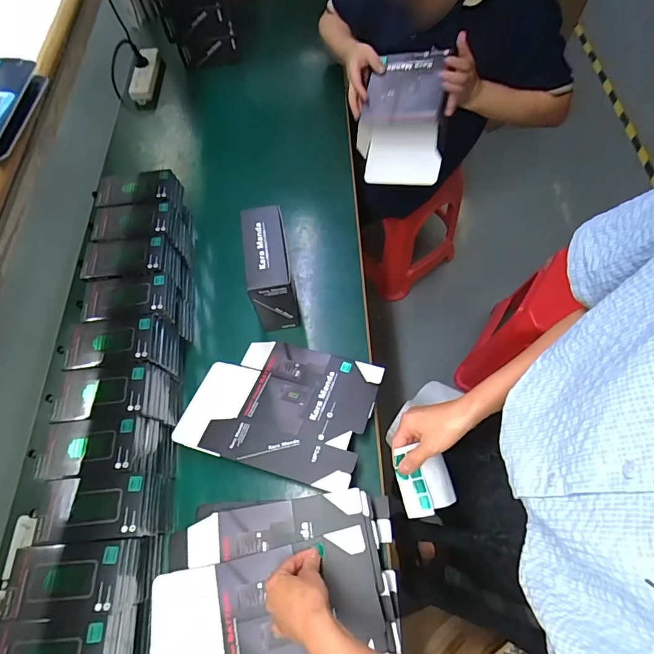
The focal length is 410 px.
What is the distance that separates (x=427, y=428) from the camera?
519 millimetres

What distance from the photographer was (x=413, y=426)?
1.752 ft

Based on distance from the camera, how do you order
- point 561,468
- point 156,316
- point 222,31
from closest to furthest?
point 561,468 < point 156,316 < point 222,31

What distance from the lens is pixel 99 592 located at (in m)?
0.489

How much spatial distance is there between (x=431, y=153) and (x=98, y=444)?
0.784m

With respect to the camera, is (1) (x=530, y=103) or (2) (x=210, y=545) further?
(1) (x=530, y=103)

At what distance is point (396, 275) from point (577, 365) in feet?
3.790

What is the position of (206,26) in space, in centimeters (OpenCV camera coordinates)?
(-29.3, -73.2, 100.5)

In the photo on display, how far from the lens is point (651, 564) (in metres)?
0.242

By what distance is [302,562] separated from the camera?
53.3 centimetres

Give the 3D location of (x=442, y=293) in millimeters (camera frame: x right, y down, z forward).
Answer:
(647, -186, 2303)

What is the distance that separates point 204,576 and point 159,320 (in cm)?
37.7

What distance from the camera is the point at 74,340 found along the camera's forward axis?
2.072 feet

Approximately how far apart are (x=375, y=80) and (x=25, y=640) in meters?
1.038

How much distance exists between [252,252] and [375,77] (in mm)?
483

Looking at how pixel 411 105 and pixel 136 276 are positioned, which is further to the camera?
pixel 411 105

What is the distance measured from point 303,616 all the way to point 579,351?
378 millimetres

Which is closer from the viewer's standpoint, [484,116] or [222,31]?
[484,116]

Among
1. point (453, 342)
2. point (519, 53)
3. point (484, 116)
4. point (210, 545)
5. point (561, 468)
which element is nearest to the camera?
point (561, 468)

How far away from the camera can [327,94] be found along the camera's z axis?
1.132 metres

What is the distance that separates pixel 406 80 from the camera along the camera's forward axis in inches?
32.22

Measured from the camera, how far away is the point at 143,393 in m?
0.596

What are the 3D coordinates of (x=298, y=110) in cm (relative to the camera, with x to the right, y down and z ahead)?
(-7.8, -58.6, 111.6)
